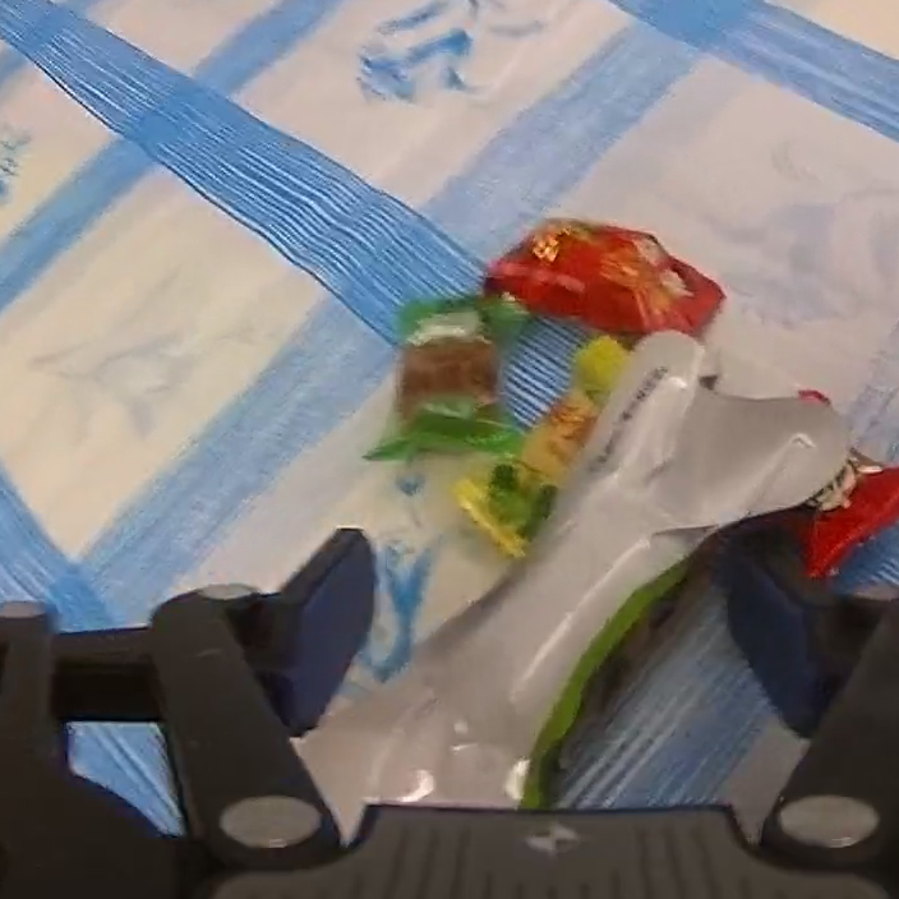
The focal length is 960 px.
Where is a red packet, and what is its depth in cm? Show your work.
Location: (614, 279)
Edge pixels: (510, 250), (718, 308)
Span in pixels = √((718 − 510)² + (308 − 250)²) = 216 px
True span ≈ 4.6 cm
Distance = focal length × true span ÷ span in pixels = 960 × 4.6 ÷ 216 = 20.4 cm
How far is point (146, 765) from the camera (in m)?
0.163
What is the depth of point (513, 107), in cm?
24.9
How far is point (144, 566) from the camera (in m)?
0.189
